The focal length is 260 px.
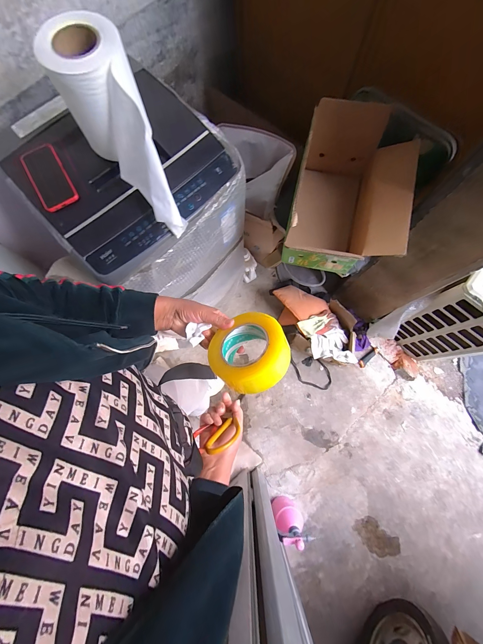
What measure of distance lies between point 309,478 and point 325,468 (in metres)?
0.094

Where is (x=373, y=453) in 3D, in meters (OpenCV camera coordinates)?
(0.678, 0.678, 1.326)

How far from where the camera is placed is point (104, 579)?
0.575 feet

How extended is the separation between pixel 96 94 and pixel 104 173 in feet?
0.572

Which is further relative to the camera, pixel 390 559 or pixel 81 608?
pixel 390 559

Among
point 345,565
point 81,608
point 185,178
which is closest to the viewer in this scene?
point 81,608

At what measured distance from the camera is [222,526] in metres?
0.259

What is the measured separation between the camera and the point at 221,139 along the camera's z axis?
0.677 meters

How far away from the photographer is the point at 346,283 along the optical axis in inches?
49.24

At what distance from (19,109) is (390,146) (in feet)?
3.640

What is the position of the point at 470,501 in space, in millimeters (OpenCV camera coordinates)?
(1136, 890, 1275)

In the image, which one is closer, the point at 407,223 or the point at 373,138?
the point at 407,223

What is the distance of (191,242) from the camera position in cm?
69.9

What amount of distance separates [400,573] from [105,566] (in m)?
1.683

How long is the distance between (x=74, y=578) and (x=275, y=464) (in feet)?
4.246

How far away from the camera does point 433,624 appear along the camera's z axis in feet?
3.227

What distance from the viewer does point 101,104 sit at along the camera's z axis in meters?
0.503

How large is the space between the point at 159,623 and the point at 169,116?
2.997 feet

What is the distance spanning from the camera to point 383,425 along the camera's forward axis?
1.362m

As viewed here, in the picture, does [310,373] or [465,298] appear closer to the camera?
[465,298]

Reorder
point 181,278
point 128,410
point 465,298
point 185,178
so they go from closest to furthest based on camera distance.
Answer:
point 128,410 < point 185,178 < point 181,278 < point 465,298

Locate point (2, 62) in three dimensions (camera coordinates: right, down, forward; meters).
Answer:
(-0.610, -0.663, 0.658)

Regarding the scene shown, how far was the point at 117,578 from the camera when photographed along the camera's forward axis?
18.3 centimetres
